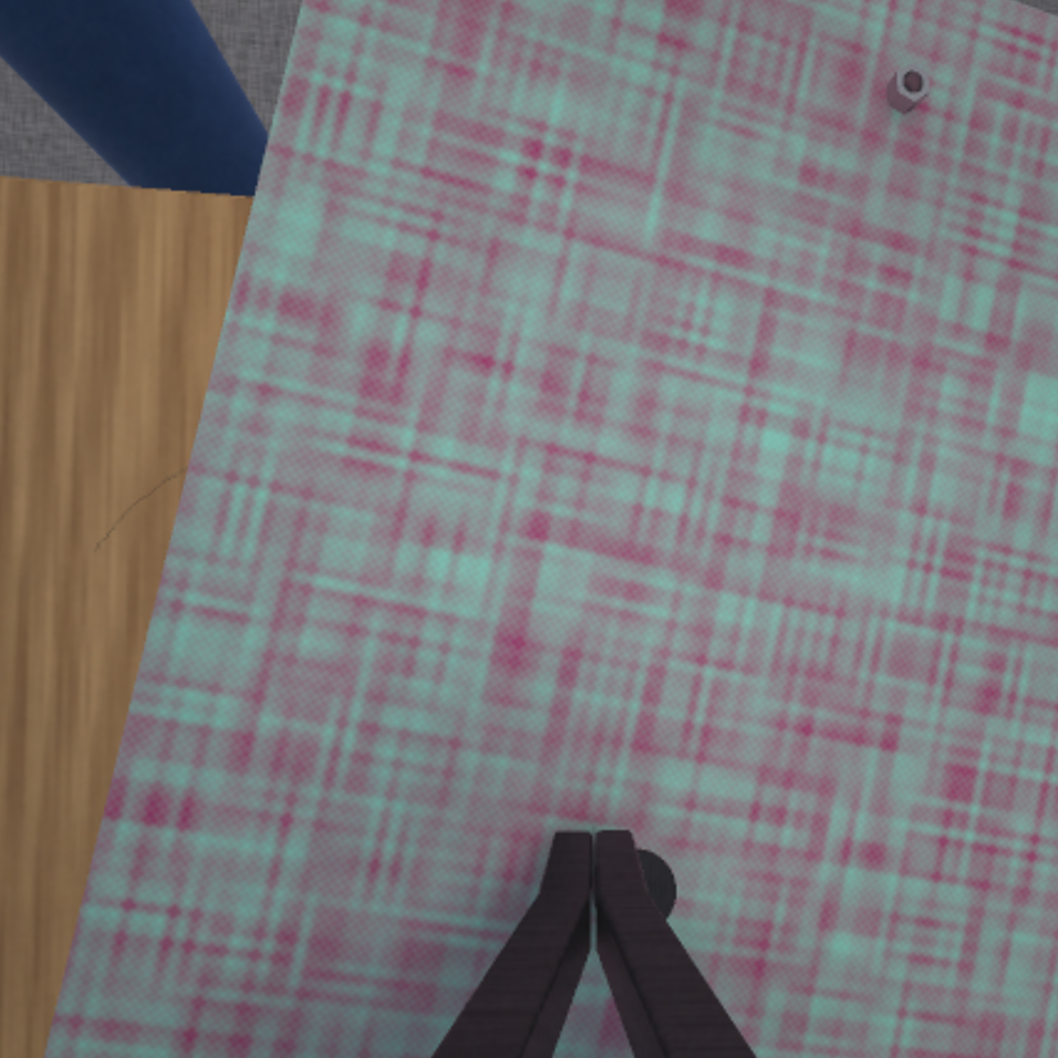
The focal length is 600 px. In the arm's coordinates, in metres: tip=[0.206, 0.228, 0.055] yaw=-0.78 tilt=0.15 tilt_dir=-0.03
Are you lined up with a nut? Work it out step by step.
Nut: at (915, 87)
Where the gripper would land: (591, 847)
Error right in the image ~ 0.094 m
Error up in the image ~ 0.212 m
Image right, in the arm's axes = (cos(yaw), sin(yaw)) = (cos(-0.78), sin(-0.78)) = (0.711, -0.703)
Image up, in the arm's axes = (-sin(yaw), cos(yaw)) = (0.703, 0.711)
Move = error right * image right + error up * image up = 0.094 * (0.711, -0.703) + 0.212 * (0.703, 0.711) = (0.216, 0.085) m
Goal = tip + move = (0.206, 0.228) + (0.216, 0.085) = (0.422, 0.313) m
Length of the move = sqrt(0.216**2 + 0.085**2) = 0.232 m
Lined up (within 0.02 m)? 0.232 >= 0.02, so no
